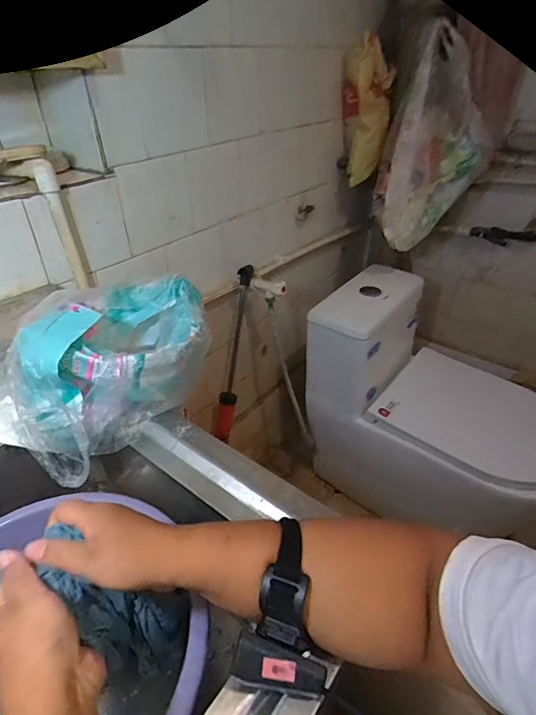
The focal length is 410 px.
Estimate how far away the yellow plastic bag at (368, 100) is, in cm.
112.4
